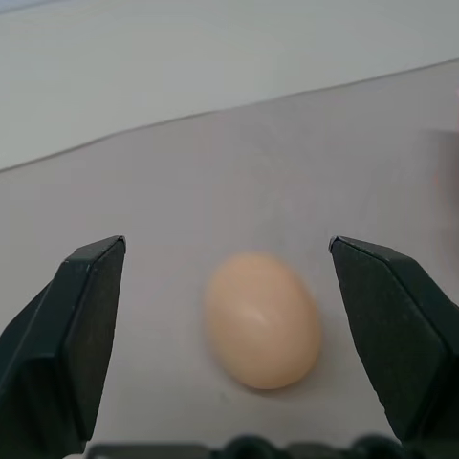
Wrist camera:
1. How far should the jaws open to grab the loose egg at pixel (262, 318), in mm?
40 millimeters.
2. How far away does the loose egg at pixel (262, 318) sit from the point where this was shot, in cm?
12.1 centimeters.
